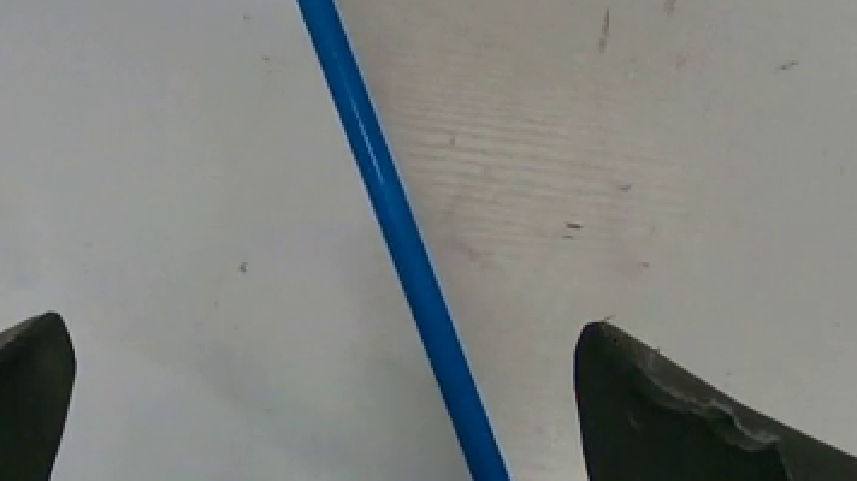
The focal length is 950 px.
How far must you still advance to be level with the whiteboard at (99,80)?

9.5 cm.

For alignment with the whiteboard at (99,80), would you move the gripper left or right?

Left.

